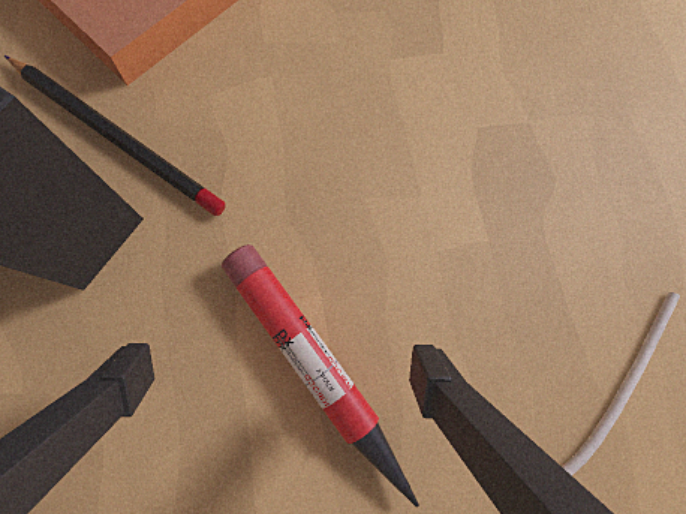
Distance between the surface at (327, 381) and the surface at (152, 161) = 11.9 centimeters
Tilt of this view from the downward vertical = 16 deg
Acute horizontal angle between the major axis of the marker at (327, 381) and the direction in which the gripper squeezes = 53 deg
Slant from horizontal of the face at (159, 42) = 90 deg
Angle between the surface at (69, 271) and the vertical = 0 deg
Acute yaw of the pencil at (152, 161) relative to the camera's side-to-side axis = 34 deg
